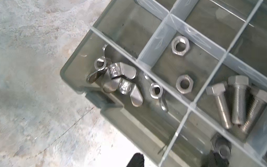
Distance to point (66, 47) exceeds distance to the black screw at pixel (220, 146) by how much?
10.8 centimetres
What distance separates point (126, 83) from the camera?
23.5 centimetres
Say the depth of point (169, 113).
22.8 centimetres
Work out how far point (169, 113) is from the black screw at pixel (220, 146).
7.0 centimetres
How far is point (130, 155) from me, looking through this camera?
24.7 centimetres
